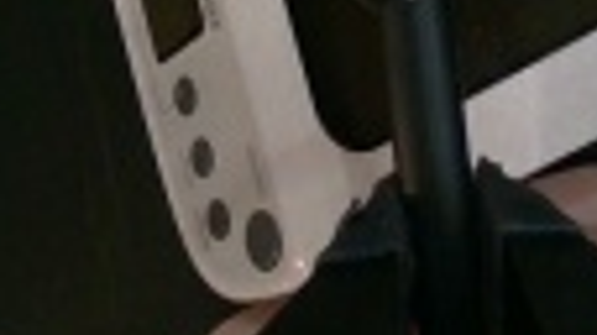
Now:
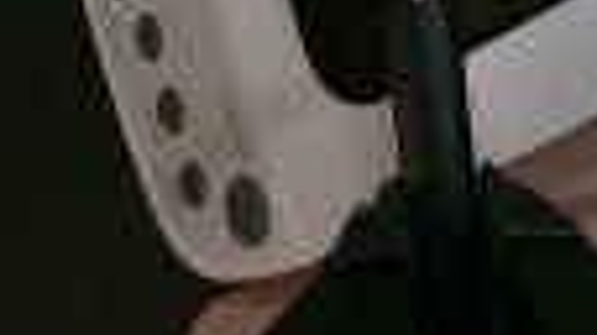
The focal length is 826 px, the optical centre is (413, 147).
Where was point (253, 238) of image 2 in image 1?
[268, 264]
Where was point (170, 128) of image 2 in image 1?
[200, 172]
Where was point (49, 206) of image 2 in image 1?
[88, 240]
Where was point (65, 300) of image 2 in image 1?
[98, 322]
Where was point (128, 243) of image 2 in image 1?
[155, 273]
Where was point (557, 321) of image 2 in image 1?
on the gripper
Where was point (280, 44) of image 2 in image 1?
[292, 101]
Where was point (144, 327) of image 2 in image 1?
out of view
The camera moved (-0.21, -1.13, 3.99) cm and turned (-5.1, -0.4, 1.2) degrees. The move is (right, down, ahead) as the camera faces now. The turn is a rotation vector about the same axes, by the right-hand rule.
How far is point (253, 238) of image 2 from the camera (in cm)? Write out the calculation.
Same point in image 1: (268, 264)
Lens distortion: small, but non-square pixels can throw off triangulation
Depth ≈ 18.5 cm
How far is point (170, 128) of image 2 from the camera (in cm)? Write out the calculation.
Same point in image 1: (200, 172)
Lens distortion: small
Without the rotation = (200, 172) rotated by (5.1, 0.4, -1.2) degrees = (206, 103)
Shift in x = 206 − 170 = 36 px
Pixels from centre = 206 − 413 = -207 px
Depth = (focal length × move right − pixels from centre × move ahead) / shift = (826 × (-0.21) − (-207) × 3.99) / 36 = (-173.46 − (-825.93)) / 36 = 652.47 / 36 = 18.1 cm
